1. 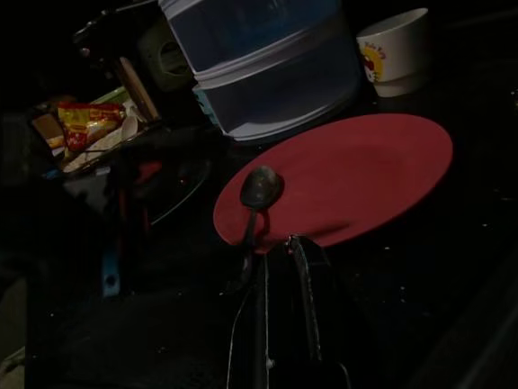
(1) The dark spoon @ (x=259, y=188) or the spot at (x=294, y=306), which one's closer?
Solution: The spot at (x=294, y=306)
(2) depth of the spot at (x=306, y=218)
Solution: 30.5 centimeters
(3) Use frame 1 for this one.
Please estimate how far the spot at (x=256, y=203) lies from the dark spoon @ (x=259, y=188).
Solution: 2.1 centimeters
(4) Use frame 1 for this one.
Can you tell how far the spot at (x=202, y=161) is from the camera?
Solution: 55.1 centimeters
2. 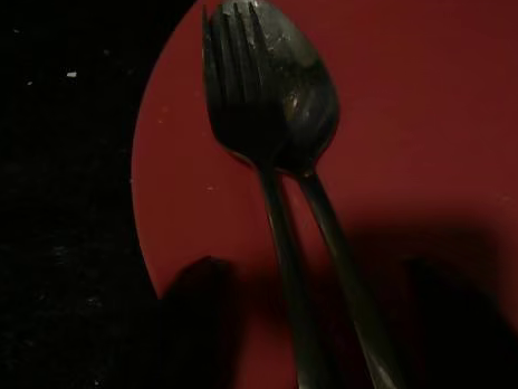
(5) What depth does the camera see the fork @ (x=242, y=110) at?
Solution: 12.6 centimeters
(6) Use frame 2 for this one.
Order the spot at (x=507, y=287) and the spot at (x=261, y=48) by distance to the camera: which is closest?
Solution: The spot at (x=507, y=287)
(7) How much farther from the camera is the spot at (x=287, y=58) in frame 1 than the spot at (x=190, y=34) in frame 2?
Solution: 32.4 centimeters
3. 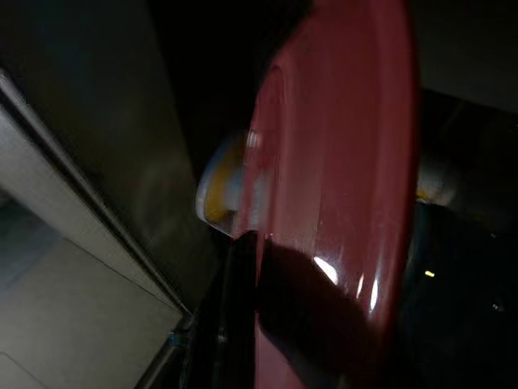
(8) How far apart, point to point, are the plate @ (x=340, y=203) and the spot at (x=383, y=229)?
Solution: 1.2 centimeters
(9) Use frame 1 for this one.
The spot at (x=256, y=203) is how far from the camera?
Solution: 35.0 centimeters
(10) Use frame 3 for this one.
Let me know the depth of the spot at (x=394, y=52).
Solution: 6.5 centimeters
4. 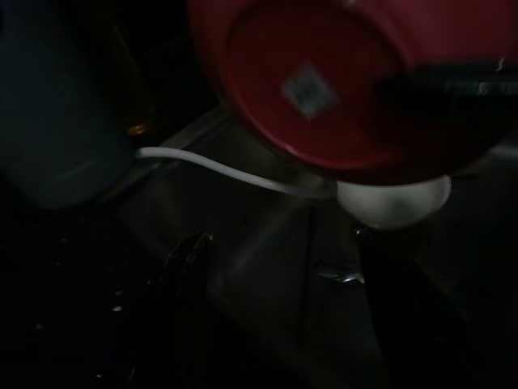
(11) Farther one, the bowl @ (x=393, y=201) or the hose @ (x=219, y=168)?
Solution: The bowl
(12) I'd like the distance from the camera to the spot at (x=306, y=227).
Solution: 50.0 centimeters
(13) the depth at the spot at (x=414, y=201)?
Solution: 44.6 centimeters
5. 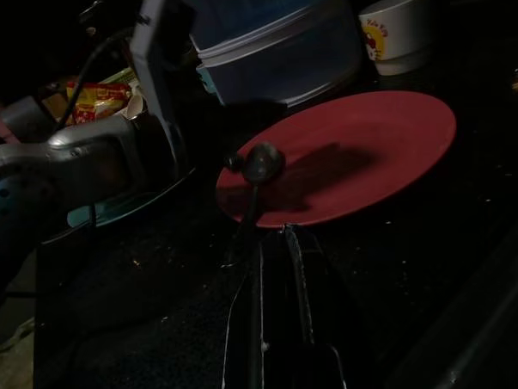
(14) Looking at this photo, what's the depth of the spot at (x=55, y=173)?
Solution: 24.2 centimeters
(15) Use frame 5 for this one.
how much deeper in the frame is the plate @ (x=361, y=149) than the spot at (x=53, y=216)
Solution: 6.6 centimeters
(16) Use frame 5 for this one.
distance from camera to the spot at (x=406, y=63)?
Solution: 43.1 centimeters
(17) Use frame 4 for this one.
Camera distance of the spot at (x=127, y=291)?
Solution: 21.3 centimeters
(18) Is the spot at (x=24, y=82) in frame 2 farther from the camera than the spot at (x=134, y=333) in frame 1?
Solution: Nope
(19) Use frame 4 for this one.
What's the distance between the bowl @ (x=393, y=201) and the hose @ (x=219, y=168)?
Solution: 24.5 centimeters
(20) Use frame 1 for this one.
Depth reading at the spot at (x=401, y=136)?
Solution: 34.9 centimeters
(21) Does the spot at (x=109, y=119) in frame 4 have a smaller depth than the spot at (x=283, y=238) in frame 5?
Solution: Nope
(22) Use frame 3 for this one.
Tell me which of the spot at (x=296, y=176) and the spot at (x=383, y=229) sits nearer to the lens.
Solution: The spot at (x=383, y=229)
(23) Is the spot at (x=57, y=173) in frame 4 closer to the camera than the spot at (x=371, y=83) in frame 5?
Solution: Yep
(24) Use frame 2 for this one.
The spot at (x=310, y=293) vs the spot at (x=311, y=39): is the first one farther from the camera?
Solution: Nope
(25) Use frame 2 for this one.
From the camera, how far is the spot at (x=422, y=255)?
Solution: 11.3 centimeters
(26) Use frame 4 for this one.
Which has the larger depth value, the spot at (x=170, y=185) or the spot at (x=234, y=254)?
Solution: The spot at (x=234, y=254)
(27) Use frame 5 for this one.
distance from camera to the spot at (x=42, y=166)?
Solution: 23.8 centimeters
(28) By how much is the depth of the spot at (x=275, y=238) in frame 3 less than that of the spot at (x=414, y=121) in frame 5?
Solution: 20.2 centimeters
